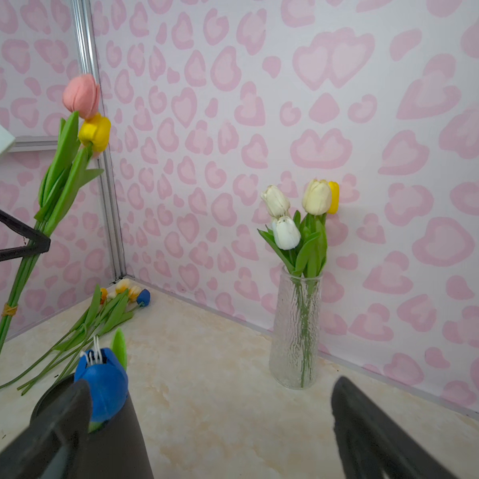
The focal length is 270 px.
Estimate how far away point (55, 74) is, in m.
0.664
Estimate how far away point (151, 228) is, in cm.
77.6
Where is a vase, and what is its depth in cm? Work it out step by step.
Location: (297, 308)
Edges: (292, 388), (297, 276)
Size in pixels = sqrt((297 - 292)^2 + (388 - 276)^2) = 112 px
Physical size ≈ 19.5 cm
Distance from the camera = focal length * physical size / size in pixels = 270 * 19.5 / 112 = 47.0 cm
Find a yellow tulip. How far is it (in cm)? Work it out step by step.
Location: (95, 128)
Edges: (91, 142), (104, 117)
Size in pixels = sqrt((104 - 91)^2 + (142 - 117)^2) = 28 px
Physical size ≈ 3.5 cm
Distance from the camera = focal length * physical size / size in pixels = 270 * 3.5 / 28 = 33.8 cm
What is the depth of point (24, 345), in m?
0.582
